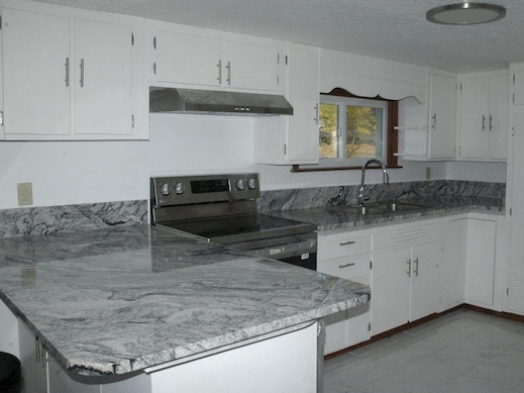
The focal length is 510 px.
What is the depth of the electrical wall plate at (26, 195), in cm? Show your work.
Opposite edges: (24, 182), (25, 206)
Actual size ≈ 12.6 cm
Apparent size = √((25 - 24)² + (206 - 182)²) = 24 px
Depth = focal length · actual size / apparent size = 510 · 12.6 / 24 = 267.8 cm
